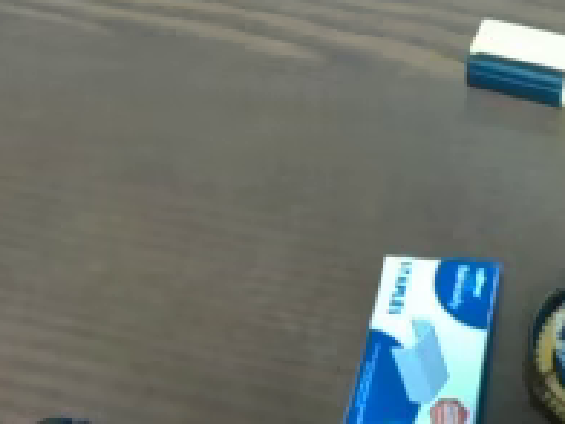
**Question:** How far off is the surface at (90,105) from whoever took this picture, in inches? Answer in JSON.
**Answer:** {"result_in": 12.8}

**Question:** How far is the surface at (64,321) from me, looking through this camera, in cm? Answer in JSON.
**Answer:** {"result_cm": 27.4}

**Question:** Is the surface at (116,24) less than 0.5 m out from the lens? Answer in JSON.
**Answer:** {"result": true}

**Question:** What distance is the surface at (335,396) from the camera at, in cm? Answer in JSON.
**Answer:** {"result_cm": 24.7}

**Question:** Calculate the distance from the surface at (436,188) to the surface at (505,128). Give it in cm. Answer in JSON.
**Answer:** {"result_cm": 3.4}

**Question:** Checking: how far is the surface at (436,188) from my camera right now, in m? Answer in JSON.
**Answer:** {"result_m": 0.285}

